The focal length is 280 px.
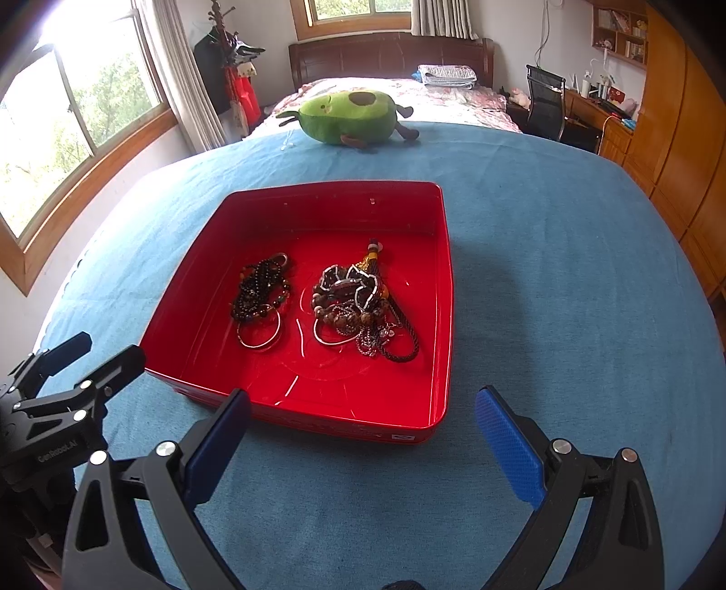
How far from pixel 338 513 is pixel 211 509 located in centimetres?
11.4

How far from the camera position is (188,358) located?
24.8cm

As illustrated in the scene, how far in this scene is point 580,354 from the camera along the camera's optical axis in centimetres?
20.6

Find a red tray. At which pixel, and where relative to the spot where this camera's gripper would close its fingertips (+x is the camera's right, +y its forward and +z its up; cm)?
(447, 282), offset (6.2, 7.0, 5.7)

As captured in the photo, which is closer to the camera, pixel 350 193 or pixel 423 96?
pixel 350 193

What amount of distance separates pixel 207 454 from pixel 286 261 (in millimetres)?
251

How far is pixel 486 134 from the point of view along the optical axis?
0.46 meters

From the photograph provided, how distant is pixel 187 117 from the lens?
4.111 ft

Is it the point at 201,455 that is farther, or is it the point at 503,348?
the point at 503,348

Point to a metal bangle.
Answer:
[278,327]

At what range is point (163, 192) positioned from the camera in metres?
0.51

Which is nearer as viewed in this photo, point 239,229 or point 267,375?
point 267,375

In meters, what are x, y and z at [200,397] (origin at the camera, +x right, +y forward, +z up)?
(-0.134, 0.195, -0.073)

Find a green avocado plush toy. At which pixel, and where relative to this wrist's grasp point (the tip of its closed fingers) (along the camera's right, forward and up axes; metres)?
(349,115), offset (-0.023, 0.268, 0.371)

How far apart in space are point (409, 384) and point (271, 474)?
0.14 meters

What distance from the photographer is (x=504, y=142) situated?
436 mm

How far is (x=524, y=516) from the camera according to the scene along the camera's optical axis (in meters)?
0.14

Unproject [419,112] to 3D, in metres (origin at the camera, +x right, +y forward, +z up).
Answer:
(0.346, 1.347, 1.186)

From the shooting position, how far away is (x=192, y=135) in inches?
53.91

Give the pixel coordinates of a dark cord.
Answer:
(415, 338)
